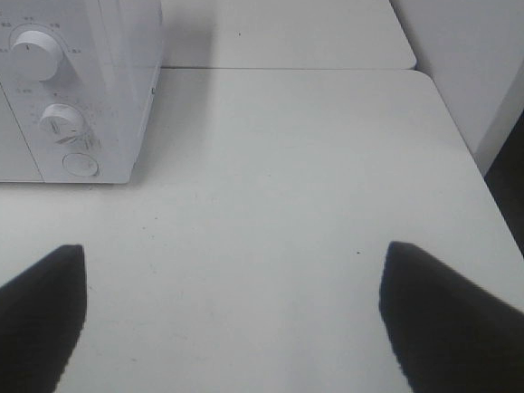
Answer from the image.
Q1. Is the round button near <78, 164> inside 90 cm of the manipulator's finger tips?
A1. yes

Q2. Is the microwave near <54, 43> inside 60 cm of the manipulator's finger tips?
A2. yes

